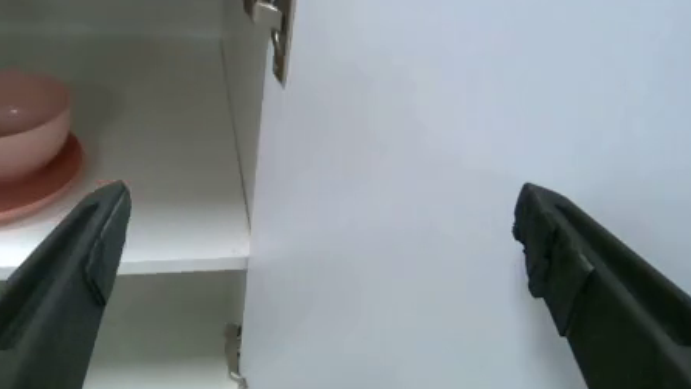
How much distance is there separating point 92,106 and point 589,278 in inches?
23.12

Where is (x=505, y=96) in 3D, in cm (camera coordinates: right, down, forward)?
(4.2, -2.6, 14.2)

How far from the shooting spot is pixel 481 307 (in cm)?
16.2

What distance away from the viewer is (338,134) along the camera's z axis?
0.785 feet

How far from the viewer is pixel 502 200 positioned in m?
0.148

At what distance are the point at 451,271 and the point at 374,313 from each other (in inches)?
2.60

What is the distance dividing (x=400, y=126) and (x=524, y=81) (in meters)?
0.061

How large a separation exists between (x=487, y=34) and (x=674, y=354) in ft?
0.309

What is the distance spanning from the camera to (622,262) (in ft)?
0.329

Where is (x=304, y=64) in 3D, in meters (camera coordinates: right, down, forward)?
(-0.022, -0.067, 0.266)

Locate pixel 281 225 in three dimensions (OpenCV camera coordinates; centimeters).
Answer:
(-4.4, 2.1, 34.1)

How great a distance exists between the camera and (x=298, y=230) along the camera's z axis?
0.309 m

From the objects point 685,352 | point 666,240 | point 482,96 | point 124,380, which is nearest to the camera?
point 685,352

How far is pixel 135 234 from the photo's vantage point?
438mm

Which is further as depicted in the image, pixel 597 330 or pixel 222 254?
pixel 222 254

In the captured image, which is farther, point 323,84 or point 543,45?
point 323,84

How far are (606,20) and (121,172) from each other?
468mm

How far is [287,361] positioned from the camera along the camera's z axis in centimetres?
36.7

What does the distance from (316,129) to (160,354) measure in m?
0.503

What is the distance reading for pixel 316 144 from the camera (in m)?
0.265

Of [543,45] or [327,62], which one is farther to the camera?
[327,62]

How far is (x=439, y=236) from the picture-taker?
6.96 inches

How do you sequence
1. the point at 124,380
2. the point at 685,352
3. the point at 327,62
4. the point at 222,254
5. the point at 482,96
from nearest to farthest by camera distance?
the point at 685,352 → the point at 482,96 → the point at 327,62 → the point at 222,254 → the point at 124,380
